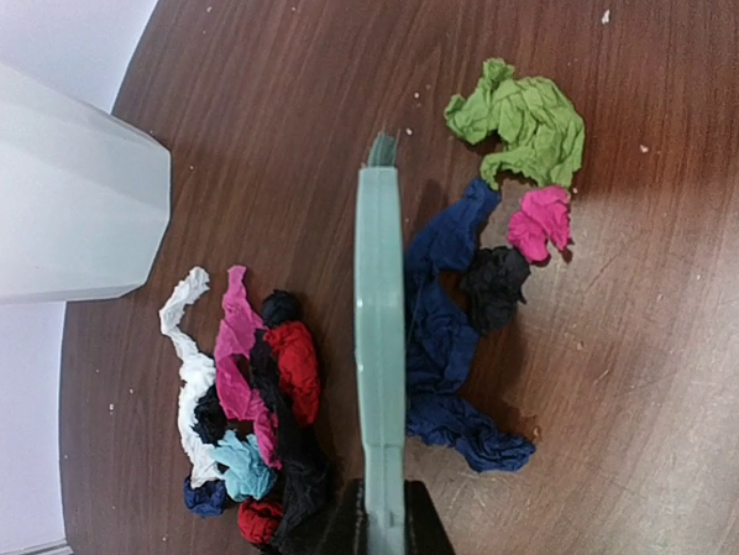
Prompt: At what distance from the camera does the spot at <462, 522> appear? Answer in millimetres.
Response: Roughly 178 millimetres

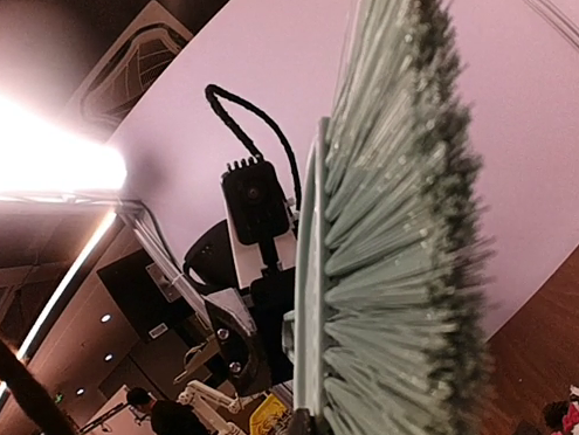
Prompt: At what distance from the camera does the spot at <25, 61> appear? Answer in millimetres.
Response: Roughly 1722 millimetres

